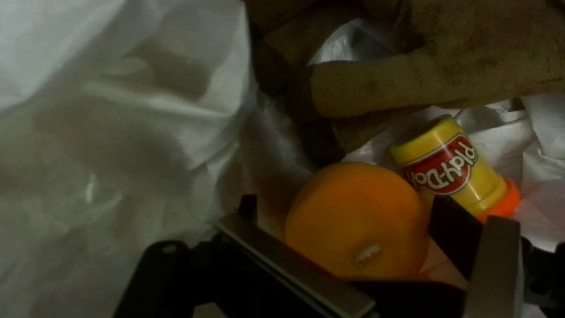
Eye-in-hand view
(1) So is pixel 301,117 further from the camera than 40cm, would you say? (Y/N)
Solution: N
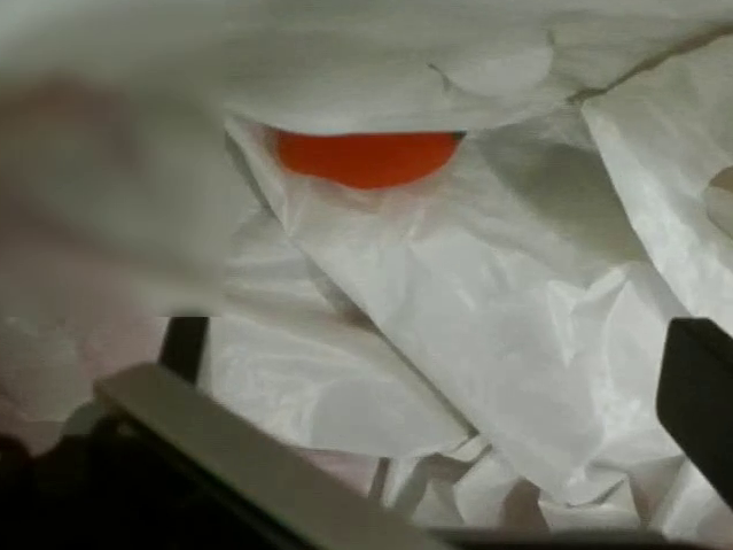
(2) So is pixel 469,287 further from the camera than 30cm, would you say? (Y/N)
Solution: N
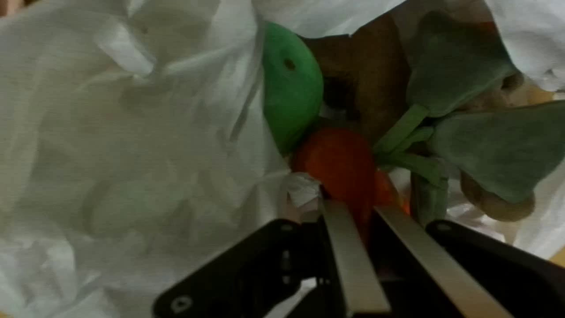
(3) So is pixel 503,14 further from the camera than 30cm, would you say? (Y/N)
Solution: N
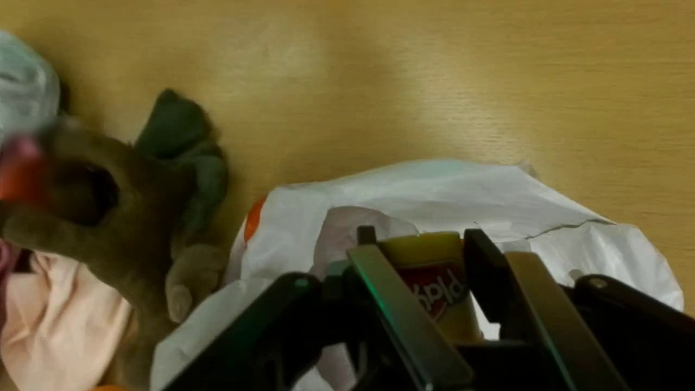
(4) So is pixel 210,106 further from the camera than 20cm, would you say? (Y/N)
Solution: Y
